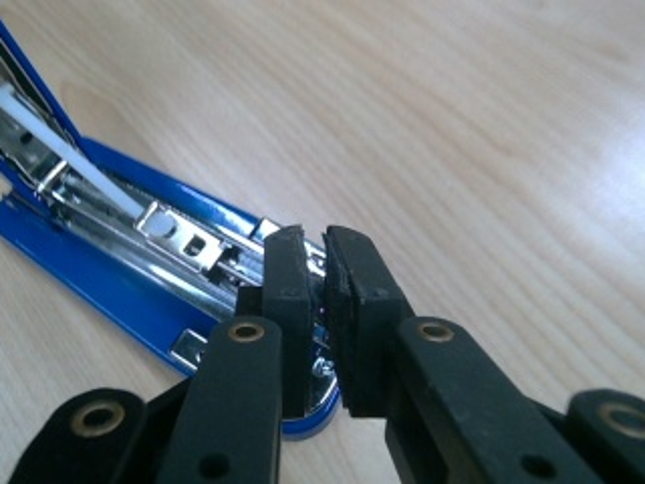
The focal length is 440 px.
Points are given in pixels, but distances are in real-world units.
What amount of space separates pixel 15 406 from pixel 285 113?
0.482ft

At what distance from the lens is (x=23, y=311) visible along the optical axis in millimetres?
138

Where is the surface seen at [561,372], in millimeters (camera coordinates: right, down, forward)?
(82, 45, 159)

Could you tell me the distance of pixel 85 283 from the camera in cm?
13.6

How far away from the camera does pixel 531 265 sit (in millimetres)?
175

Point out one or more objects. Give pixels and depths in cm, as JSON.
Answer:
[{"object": "stapler", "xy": [113, 273], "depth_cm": 13.8}]

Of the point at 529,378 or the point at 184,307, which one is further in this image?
the point at 529,378

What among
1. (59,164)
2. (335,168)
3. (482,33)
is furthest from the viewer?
(482,33)

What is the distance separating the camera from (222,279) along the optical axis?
12.4 cm

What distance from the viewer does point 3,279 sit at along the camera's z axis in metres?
0.142

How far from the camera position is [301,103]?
0.632 feet

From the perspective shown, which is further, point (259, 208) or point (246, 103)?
point (246, 103)

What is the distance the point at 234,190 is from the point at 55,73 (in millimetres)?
100

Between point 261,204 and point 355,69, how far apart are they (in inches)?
3.34

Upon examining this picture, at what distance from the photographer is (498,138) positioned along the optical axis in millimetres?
200

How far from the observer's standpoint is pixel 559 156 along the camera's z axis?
7.89 inches

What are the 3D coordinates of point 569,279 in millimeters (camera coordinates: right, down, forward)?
(93, 14, 175)

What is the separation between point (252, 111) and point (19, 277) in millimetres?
111
